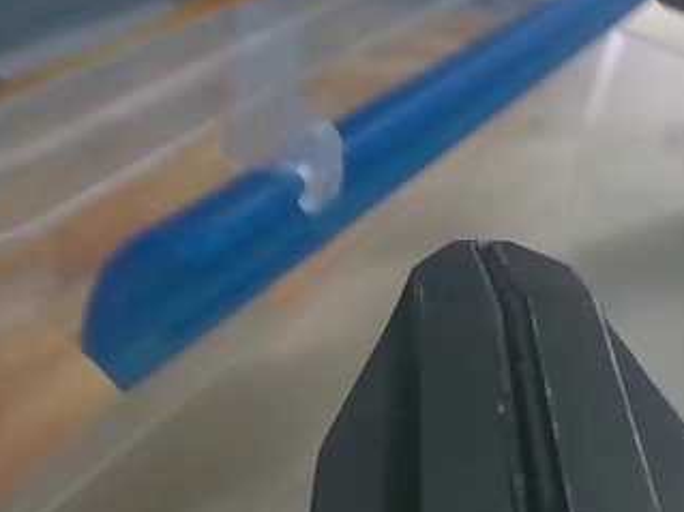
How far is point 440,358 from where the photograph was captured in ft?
0.227

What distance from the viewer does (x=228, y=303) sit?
0.107m

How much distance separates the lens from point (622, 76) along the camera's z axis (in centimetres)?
29.4

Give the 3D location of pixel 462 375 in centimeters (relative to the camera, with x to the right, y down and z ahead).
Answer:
(1.0, 1.0, 6.7)

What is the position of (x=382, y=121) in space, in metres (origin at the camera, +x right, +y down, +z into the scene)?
(0.006, -0.020, 0.122)

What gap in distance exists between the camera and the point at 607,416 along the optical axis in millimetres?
64

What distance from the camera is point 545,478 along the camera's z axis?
0.060 meters

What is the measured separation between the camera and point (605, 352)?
0.230 ft

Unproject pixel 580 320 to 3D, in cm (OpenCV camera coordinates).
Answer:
(2.1, 0.6, 7.3)

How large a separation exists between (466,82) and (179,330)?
61 mm

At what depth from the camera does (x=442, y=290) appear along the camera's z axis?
0.078 m

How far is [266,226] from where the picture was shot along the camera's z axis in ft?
0.356

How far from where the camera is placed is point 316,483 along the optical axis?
0.066m
